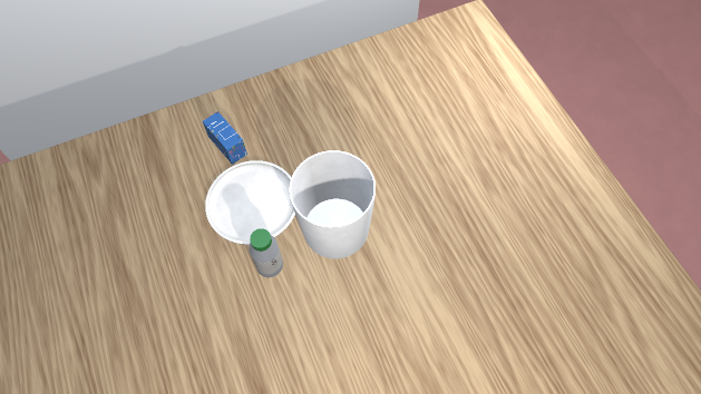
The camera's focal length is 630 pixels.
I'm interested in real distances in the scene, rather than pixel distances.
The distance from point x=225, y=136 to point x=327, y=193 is 7.8 in.
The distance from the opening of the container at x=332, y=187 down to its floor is 5.5 in.
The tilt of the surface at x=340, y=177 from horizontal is 86°.
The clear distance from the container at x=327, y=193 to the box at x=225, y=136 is 6.0 in.
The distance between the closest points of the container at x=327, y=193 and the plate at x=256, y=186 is 0.6 in.
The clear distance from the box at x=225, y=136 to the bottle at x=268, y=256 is 7.0 in.
